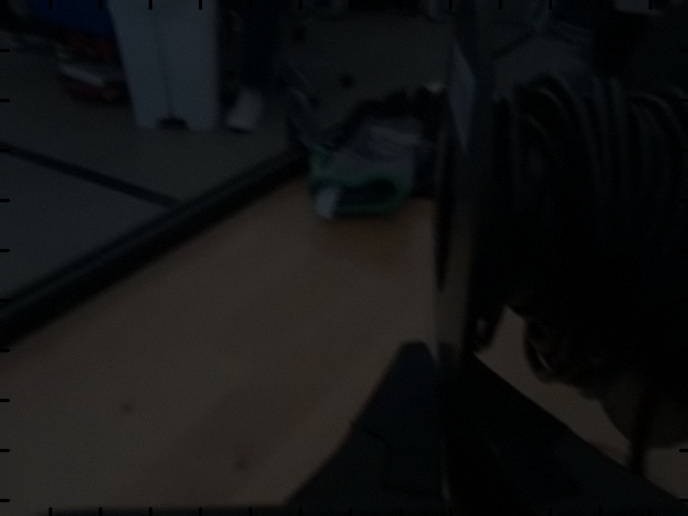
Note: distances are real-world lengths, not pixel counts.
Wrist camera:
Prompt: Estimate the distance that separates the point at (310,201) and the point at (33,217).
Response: 76.0 in

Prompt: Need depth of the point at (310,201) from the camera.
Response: 19.9 in

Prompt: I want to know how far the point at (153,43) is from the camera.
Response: 105.0 in

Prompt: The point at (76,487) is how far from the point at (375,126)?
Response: 15.3 in

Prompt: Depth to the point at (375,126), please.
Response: 22.1 in

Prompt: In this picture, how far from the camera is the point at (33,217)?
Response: 84.8 in

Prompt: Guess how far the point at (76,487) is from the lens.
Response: 10.8 in

